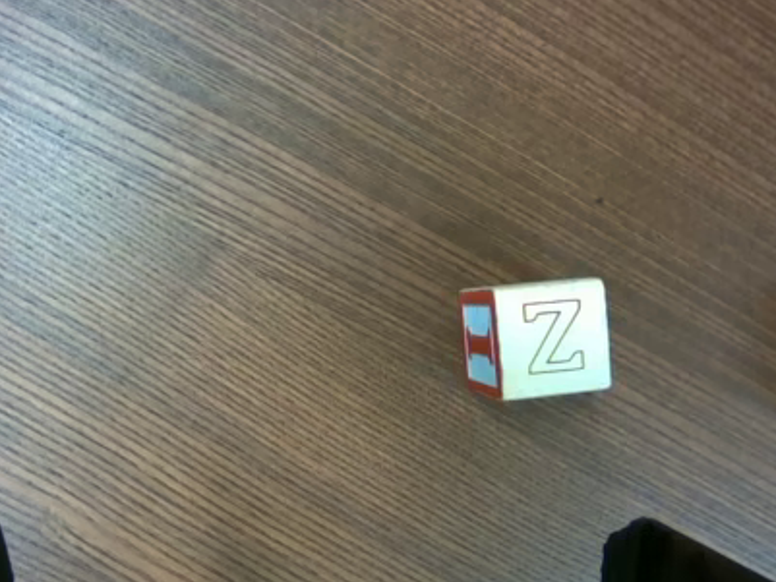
width (the blue-faced cube at (x=535, y=321))	3.8 cm.
the blue-faced cube at (x=535, y=321) z-depth	16.3 cm.
